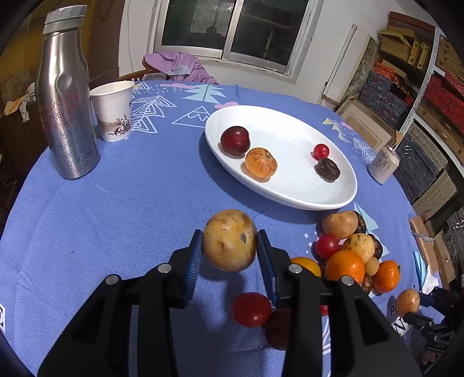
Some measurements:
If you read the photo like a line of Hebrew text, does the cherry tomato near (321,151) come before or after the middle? Before.
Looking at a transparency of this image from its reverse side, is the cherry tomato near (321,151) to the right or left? Left.
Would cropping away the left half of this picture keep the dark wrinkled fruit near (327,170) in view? Yes.
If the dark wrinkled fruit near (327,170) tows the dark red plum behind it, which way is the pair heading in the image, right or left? Right.
